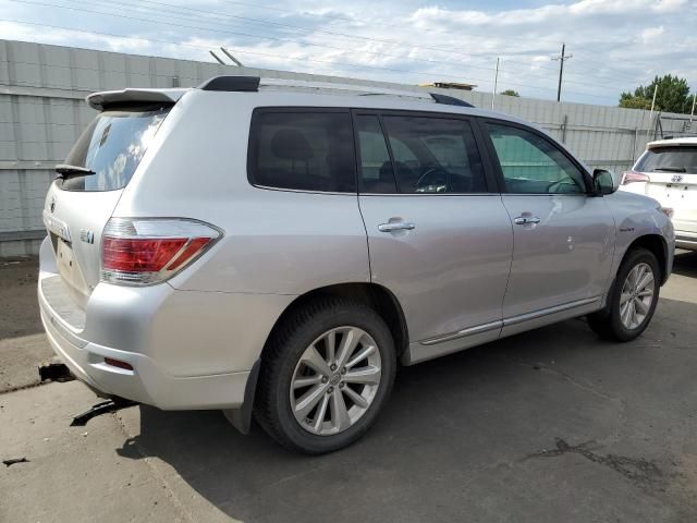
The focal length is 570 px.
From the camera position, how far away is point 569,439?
3262 millimetres

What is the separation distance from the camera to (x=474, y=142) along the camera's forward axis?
3.69 m

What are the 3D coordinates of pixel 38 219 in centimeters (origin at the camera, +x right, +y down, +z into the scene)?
(-397, -54, 730)

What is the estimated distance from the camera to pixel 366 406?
10.3 feet

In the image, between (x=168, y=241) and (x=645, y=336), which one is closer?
(x=168, y=241)

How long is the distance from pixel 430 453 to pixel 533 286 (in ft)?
4.70

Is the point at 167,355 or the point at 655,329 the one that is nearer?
the point at 167,355

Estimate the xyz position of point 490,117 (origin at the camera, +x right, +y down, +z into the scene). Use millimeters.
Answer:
(955, -970, 3830)

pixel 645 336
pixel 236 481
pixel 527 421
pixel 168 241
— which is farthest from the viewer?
pixel 645 336

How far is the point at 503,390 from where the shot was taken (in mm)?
3924

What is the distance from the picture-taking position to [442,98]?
149 inches

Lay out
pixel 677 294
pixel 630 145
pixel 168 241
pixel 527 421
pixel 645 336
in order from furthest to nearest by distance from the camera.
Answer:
pixel 630 145
pixel 677 294
pixel 645 336
pixel 527 421
pixel 168 241

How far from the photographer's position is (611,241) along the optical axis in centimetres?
441

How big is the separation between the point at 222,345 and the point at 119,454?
3.54ft

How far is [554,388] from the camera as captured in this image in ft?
13.0

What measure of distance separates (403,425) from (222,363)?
4.38 feet

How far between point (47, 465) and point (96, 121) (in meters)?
1.87

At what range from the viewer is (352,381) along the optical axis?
121 inches

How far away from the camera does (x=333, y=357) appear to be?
2979 millimetres

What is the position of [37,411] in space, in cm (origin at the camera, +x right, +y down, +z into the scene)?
(-194, 93, 355)

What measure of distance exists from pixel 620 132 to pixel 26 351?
15263 millimetres

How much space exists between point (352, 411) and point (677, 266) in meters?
6.98

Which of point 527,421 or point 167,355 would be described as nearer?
point 167,355
